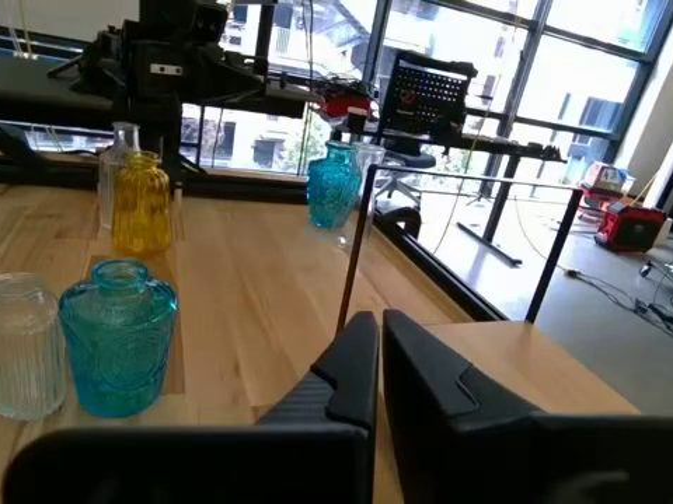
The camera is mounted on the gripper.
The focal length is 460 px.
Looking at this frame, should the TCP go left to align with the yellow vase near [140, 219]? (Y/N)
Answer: Y.
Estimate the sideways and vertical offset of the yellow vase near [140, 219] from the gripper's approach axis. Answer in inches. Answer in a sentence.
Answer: In the tool frame, pointing the fingers straight at the yellow vase near [140, 219] calls for a shift of 8.8 in to the left and 3.3 in down.
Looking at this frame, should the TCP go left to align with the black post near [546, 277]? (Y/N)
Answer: N.
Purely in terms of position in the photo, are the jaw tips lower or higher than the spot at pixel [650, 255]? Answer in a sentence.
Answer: The jaw tips are lower in the photo.
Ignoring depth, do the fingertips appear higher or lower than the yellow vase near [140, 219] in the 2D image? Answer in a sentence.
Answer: In the 2D image, the fingertips appear lower than the yellow vase near [140, 219].
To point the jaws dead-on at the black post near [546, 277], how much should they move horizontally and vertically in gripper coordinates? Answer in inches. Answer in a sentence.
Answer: The sideways and vertical offset from the gripper's axis to the black post near [546, 277] is 7.3 in to the right and 4.6 in down.
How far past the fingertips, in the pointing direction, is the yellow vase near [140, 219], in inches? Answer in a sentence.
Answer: The forward distance from the fingertips along the approach axis to the yellow vase near [140, 219] is 15.0 in.
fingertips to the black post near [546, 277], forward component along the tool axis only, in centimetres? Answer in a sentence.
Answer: The axial distance from the jaws to the black post near [546, 277] is 29.5 cm.
